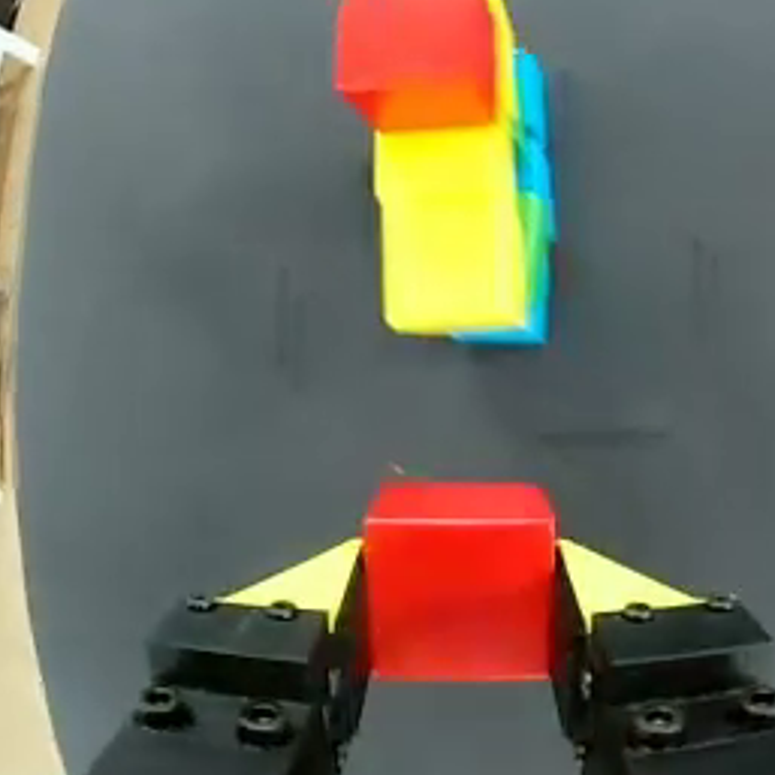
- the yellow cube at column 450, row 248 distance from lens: 6in
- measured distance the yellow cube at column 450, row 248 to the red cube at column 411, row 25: 2in
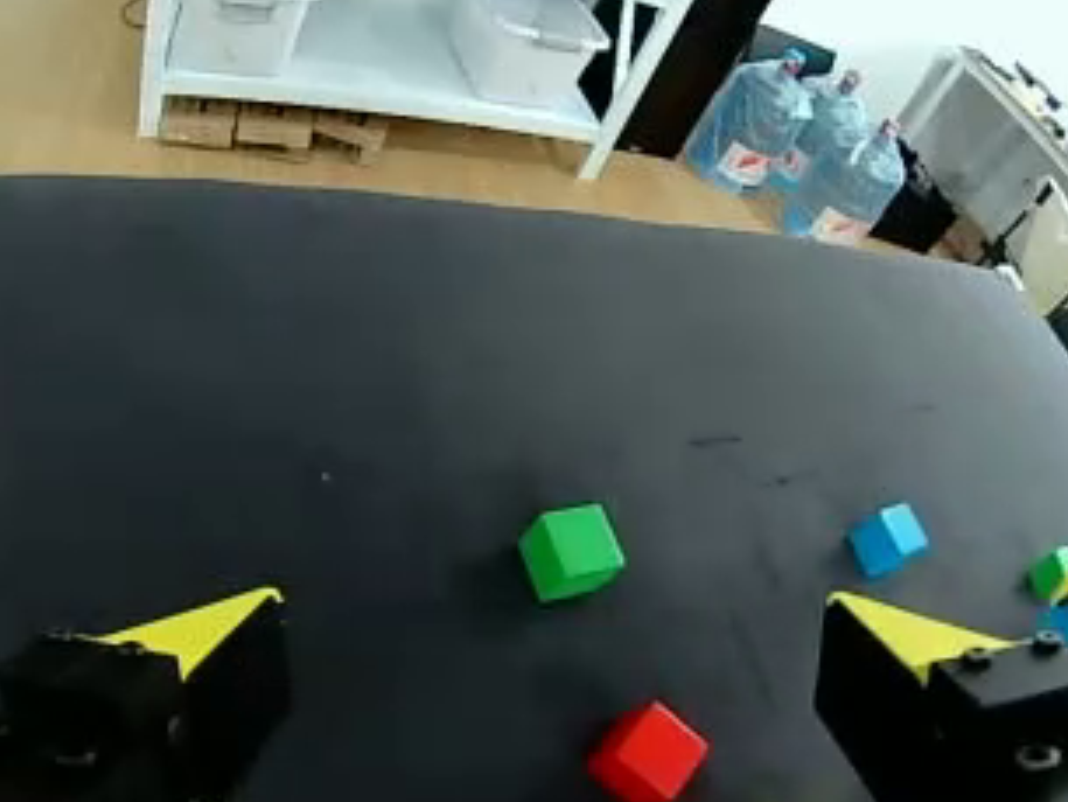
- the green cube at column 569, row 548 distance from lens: 12in
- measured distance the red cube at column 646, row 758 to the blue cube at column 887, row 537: 8in
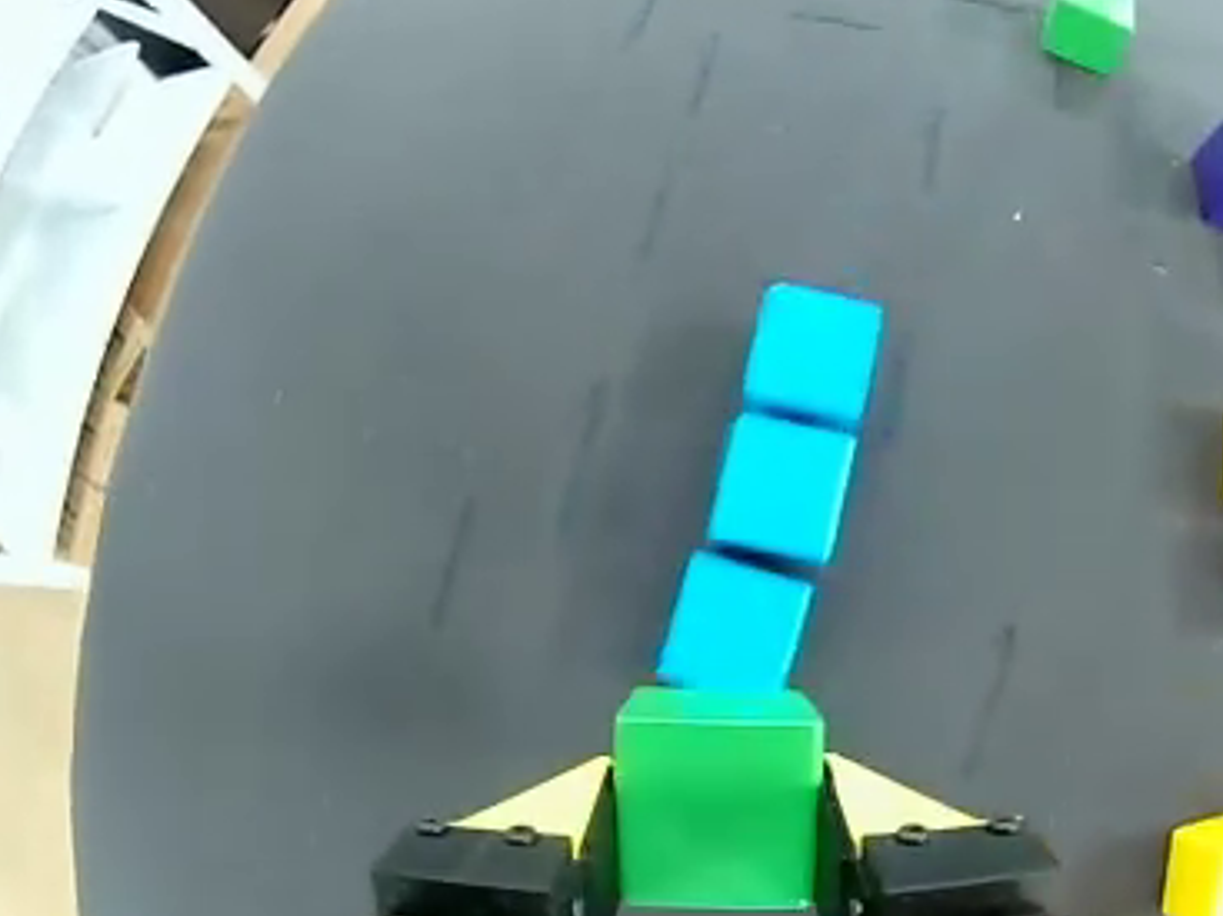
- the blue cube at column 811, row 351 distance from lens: 7in
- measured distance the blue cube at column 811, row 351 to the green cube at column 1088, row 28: 7in
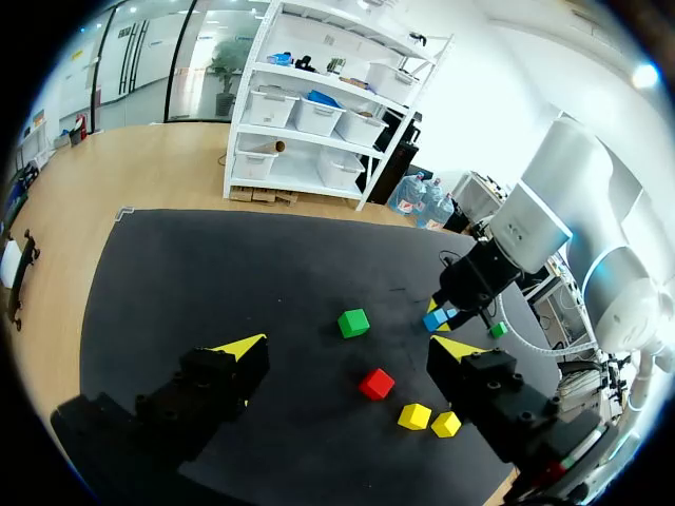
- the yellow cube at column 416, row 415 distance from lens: 9in
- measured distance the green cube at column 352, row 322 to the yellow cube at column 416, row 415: 6in
